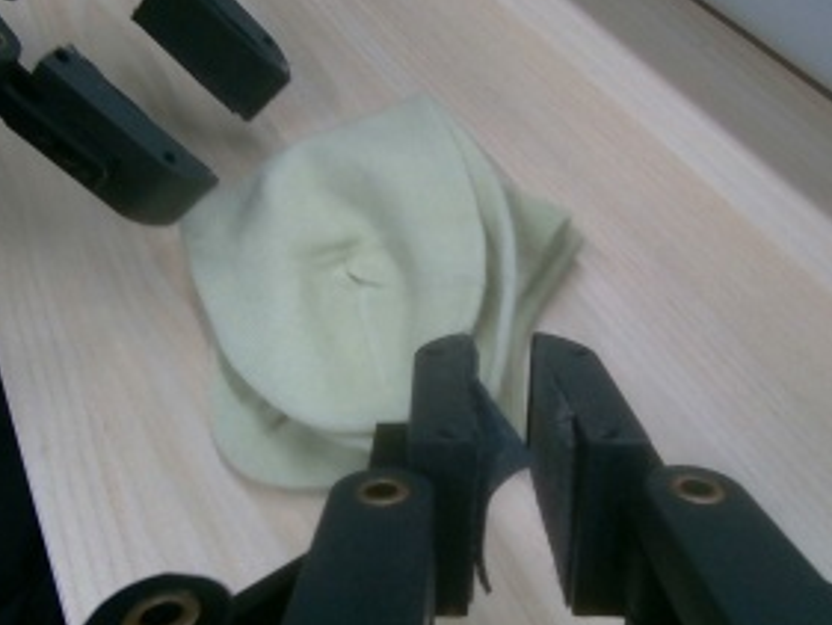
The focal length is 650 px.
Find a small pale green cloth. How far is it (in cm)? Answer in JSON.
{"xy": [374, 247], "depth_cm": 16.0}
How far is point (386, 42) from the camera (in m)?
0.222
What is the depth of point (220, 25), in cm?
17.5
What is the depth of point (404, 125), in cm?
16.9
